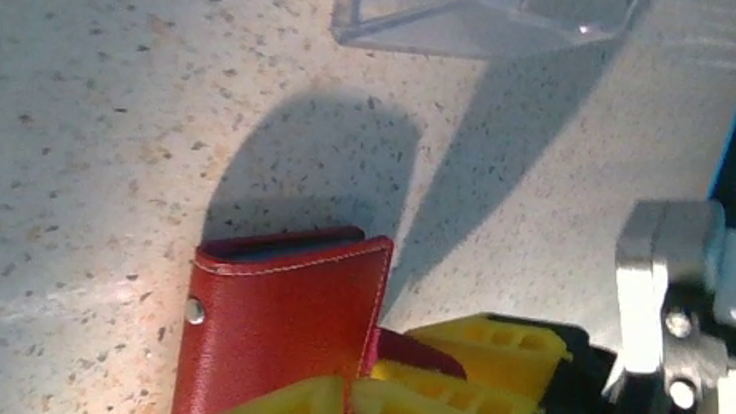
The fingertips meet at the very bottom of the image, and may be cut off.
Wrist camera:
the holder near (x=281, y=320) left/right of gripper = left
the holder near (x=281, y=320) distance from viewpoint (cm) = 18
